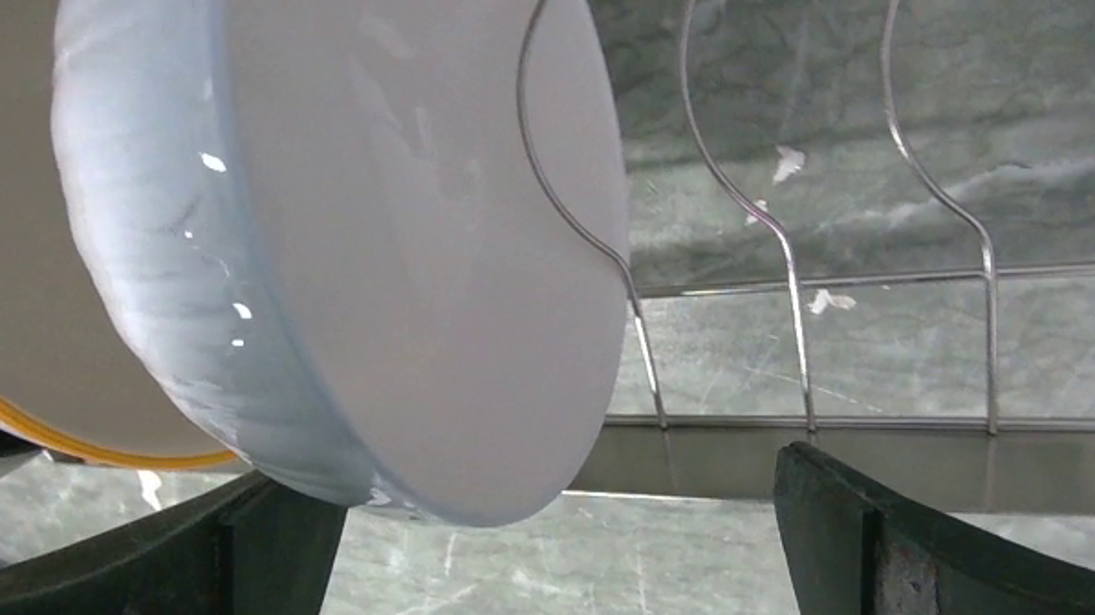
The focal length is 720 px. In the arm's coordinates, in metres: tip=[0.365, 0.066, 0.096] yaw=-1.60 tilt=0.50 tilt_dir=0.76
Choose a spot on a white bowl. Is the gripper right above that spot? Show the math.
White bowl: at (72, 390)
Spot straight below the gripper: (683, 284)
Offset right in the picture ≈ -0.089 m
Offset up in the picture ≈ 0.016 m, ignoring height (the point only appears below the landing spot because of the viewpoint)
Picture right, in the arm's axes = (cos(yaw), sin(yaw)) = (cos(-1.60), sin(-1.60)) = (-0.029, -1.000)
Picture up, in the arm's axes = (-sin(yaw), cos(yaw)) = (1.000, -0.029)
Move = offset right × picture right + offset up × picture up = -0.089 × (-0.029, -1.000) + 0.016 × (1.000, -0.029) = (0.019, 0.089) m
Target = tip + move = (0.365, 0.066) + (0.019, 0.089) = (0.384, 0.155) m
Distance to move = √(0.019² + 0.089²) = 0.091 m
Lined up (within 0.02 m)? 0.091 ≥ 0.02, so no
